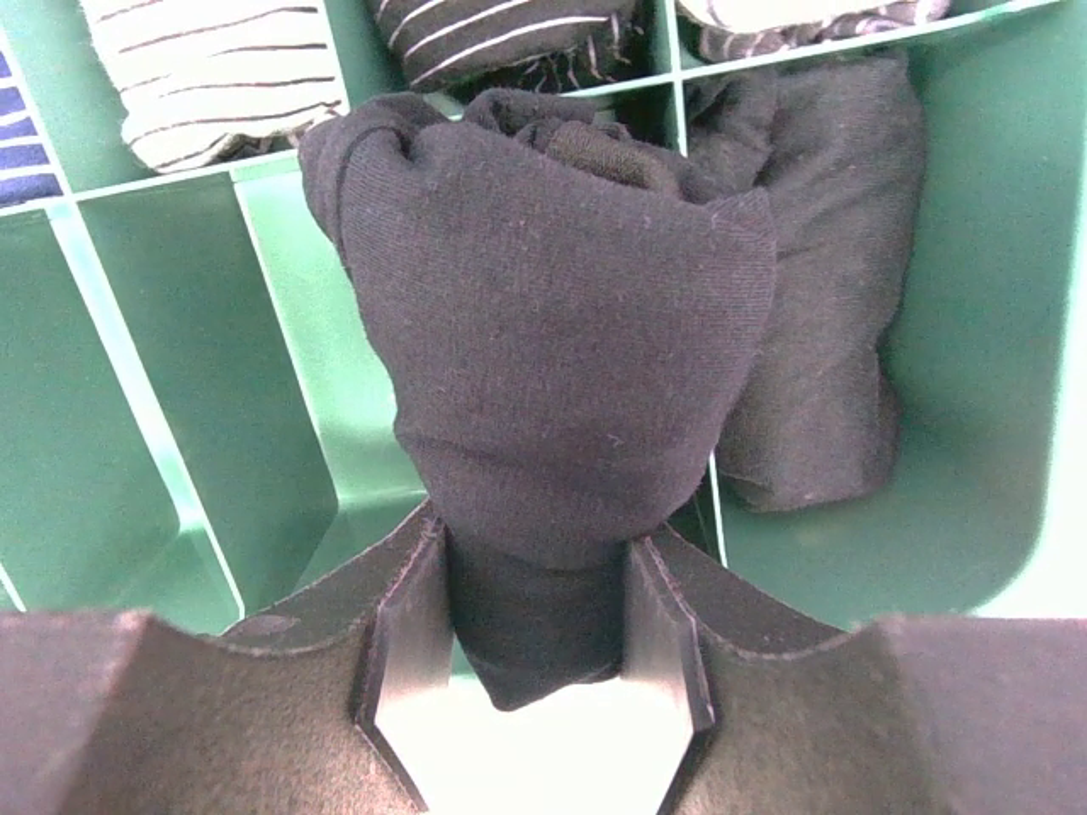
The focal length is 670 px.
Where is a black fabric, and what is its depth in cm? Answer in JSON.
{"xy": [564, 318], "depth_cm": 9.0}
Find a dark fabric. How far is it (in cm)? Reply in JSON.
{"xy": [432, 50], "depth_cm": 15.8}
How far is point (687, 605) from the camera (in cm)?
8.1
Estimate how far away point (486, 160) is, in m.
0.09
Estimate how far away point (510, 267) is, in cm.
8.7
